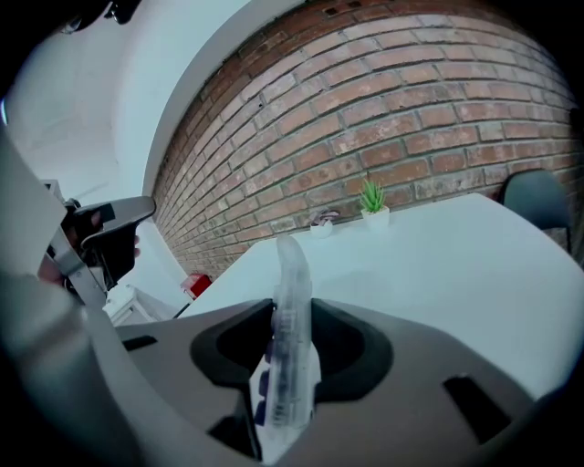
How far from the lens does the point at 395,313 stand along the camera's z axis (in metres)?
0.13

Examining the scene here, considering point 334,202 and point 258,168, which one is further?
point 258,168

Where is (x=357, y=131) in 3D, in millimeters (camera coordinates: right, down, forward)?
(160, -245, 276)

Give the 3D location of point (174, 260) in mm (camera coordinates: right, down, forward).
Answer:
(-1545, 380, 1473)

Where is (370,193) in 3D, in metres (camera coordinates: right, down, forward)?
(0.165, -0.080, 0.264)

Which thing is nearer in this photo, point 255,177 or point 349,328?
point 349,328

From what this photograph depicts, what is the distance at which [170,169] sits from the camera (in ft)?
2.16

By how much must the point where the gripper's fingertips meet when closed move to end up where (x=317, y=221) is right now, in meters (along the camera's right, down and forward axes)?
(0.068, -0.078, 0.224)

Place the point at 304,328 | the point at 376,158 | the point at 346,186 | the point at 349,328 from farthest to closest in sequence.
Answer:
the point at 346,186 → the point at 376,158 → the point at 304,328 → the point at 349,328

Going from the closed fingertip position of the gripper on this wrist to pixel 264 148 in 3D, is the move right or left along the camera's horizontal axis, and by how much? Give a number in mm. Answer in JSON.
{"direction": "left", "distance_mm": 81}

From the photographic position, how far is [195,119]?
1.403 feet

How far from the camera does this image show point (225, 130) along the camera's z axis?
408 mm

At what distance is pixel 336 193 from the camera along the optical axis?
1.223ft

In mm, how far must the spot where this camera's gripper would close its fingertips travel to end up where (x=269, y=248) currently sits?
368

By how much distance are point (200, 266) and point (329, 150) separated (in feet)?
4.37

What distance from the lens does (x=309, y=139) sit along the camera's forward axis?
330 mm

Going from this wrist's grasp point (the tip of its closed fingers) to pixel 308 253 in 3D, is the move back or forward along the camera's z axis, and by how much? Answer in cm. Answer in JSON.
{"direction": "forward", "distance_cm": 22.9}

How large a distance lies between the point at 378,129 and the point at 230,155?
1.578 feet

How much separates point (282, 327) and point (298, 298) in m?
0.03

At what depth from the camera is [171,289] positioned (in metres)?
1.41

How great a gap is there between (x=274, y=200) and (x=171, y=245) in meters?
1.64

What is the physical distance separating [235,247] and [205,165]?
16.88 inches

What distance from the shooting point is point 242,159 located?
1.444 ft

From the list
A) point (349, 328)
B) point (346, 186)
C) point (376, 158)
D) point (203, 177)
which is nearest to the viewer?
point (349, 328)

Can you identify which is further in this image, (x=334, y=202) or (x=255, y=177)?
(x=255, y=177)

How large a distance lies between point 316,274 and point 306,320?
0.557 ft

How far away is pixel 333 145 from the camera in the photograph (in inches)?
12.41
